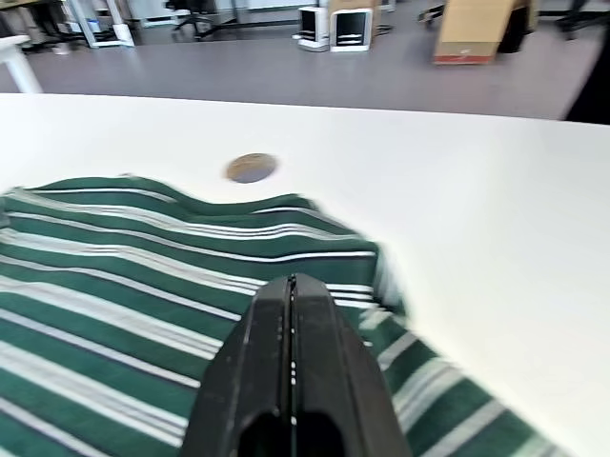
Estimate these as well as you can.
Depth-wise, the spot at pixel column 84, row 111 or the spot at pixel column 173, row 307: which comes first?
The spot at pixel column 173, row 307
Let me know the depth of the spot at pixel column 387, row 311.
15.5 cm
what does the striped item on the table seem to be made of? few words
Soft woven or knit fabric
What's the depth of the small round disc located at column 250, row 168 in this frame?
27.6 cm
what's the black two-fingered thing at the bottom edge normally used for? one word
Gripping
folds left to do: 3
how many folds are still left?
There are 3 folds left to do.
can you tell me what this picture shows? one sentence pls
A dark green cloth with white stripes lies on a white tabletop in front of a black gripper, with a grey floor and some boxes and chairs in the background.
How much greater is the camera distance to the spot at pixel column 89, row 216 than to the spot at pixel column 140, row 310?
6.6 cm
